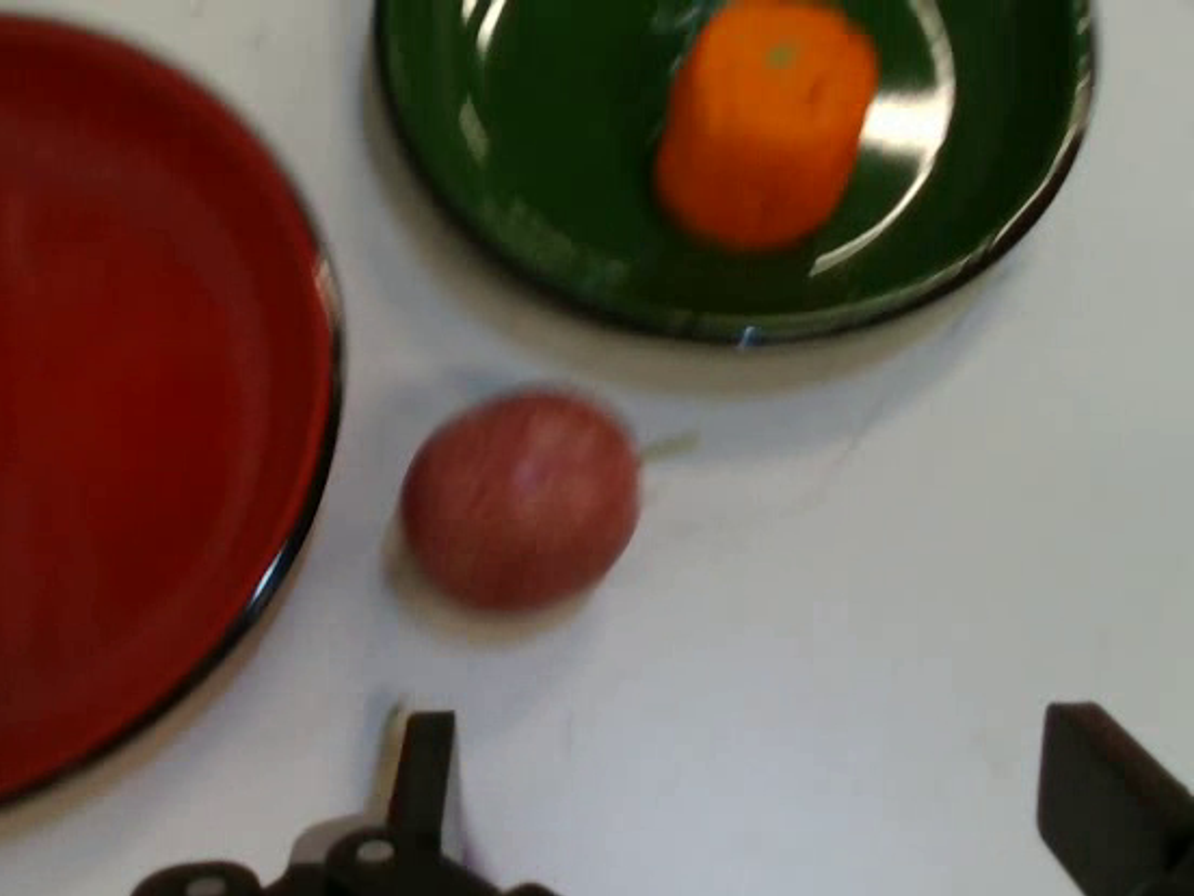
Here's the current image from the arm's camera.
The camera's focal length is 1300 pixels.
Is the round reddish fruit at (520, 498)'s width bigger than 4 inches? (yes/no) no
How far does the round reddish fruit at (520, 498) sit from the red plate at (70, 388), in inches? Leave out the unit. 6.0
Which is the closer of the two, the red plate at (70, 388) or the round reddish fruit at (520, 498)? round reddish fruit
